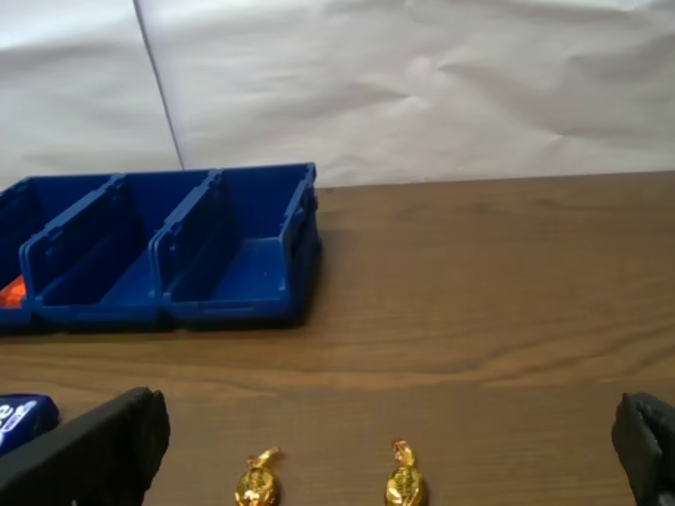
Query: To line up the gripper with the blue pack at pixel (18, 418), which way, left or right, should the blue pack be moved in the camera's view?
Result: Right.
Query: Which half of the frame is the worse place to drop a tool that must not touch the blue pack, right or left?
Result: Left.
